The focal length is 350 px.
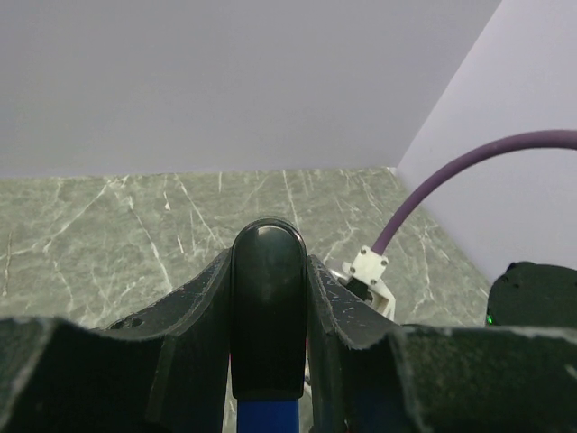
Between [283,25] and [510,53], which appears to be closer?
[283,25]

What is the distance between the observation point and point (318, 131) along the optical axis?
2.500 feet

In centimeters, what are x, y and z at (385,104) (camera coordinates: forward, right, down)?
(78.7, 21.9, -25.6)

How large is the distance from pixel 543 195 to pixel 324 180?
43.6cm

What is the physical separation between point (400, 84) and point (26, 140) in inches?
27.63

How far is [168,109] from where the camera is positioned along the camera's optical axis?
58.5 cm

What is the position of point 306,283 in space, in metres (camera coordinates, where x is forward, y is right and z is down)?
(0.137, 0.007, 0.025)

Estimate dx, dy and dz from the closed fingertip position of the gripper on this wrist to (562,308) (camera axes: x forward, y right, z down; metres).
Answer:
(0.012, 0.133, 0.024)

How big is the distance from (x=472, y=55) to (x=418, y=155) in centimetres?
25.3

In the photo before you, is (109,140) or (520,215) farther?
(520,215)

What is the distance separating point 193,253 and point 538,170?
0.66 meters

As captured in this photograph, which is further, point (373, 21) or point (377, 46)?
point (377, 46)

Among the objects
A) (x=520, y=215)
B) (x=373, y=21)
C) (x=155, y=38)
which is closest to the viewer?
(x=155, y=38)

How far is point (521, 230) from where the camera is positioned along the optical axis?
0.71m

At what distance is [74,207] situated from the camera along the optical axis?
55.1cm

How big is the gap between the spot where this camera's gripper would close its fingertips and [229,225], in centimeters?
48.8

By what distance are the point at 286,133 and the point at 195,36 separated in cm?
26.6

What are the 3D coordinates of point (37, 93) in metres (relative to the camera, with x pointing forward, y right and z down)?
(0.487, -0.349, -0.175)

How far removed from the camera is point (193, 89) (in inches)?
22.74

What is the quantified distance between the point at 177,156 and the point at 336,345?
2.114 feet

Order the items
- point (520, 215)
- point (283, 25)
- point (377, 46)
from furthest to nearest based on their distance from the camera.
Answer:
point (520, 215), point (377, 46), point (283, 25)

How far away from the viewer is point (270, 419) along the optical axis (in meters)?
0.13

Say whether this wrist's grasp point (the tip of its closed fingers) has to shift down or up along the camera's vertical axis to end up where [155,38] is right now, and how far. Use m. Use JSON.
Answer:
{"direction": "up", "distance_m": 0.274}

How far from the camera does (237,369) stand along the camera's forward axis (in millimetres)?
132

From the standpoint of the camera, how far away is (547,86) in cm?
65.1

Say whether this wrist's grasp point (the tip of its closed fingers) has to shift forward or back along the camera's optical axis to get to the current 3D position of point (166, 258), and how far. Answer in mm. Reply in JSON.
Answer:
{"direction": "forward", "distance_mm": 389}

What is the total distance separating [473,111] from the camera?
2.550 ft
